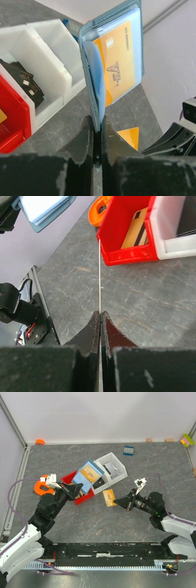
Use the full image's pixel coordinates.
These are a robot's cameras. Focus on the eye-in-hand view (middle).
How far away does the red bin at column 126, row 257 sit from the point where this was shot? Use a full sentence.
The camera is separated from the red bin at column 126, row 257 by 327 millimetres.
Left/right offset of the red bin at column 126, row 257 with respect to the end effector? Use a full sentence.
Taken left-right from the claw, the red bin at column 126, row 257 is located 46 millimetres right.
